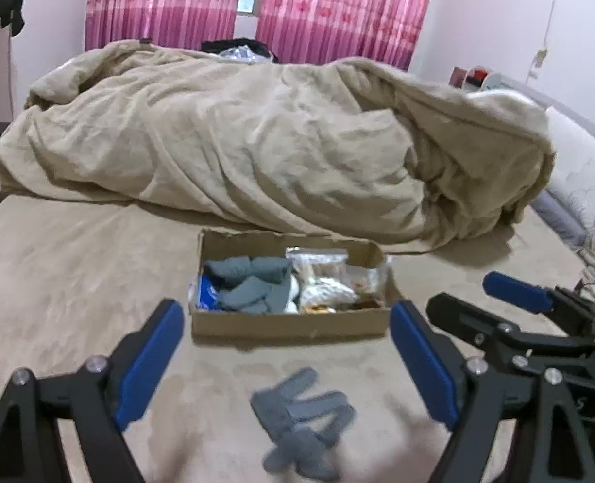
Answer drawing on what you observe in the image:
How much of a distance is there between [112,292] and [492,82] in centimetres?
239.1

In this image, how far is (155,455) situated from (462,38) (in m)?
3.063

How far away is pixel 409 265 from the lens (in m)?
0.530

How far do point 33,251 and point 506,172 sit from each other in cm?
80.1

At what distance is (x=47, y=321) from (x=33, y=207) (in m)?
0.267

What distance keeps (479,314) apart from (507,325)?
1.8 centimetres

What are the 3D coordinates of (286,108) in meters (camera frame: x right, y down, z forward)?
(-0.019, -0.244, 0.511)

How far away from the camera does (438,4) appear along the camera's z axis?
6.635ft

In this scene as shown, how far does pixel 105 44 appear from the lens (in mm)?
1757

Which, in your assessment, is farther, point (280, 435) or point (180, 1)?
point (180, 1)

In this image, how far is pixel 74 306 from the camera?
293 millimetres

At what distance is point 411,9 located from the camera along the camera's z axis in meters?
2.070

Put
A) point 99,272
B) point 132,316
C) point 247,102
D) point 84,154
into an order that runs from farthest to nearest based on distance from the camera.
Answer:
point 247,102, point 84,154, point 99,272, point 132,316

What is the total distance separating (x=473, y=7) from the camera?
1626mm

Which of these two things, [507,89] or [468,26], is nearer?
[507,89]

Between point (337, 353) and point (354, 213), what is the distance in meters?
0.228

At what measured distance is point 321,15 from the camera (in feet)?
6.751

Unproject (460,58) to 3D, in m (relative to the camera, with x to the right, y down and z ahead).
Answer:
(1.463, -1.572, 1.967)

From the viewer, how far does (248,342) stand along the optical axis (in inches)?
13.28

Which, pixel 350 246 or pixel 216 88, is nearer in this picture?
pixel 350 246

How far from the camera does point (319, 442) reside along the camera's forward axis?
0.243m

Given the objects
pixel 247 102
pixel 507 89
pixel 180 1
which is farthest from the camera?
pixel 180 1

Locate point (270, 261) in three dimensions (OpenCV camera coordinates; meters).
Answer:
(-0.032, 0.024, 0.354)
